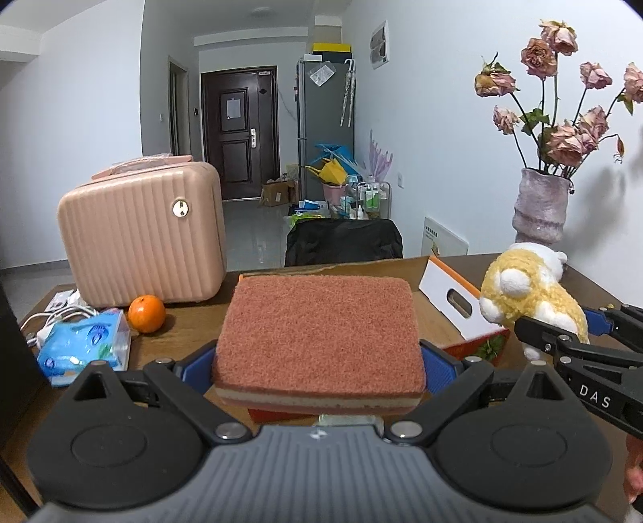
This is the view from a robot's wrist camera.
Measure the point at (307, 354) to the point at (119, 87), straight line. (Unit: feet)
Around 9.6 ft

Is the distance from the camera to the point at (307, 354) greater than the distance to the point at (248, 421)?
No

Determine the distance from the point at (234, 155) to the point at (248, 421). (Unit: feet)
Around 15.2 ft

Can you tell how far the point at (234, 155) is from the camera, in feet?
Around 14.1 ft

how far between the point at (209, 130) and the point at (295, 157)
(Unit: feet)
Around 4.7 ft

Estimate how far from the lens the point at (295, 157) is. (Unit: feet)
Around 14.7 ft

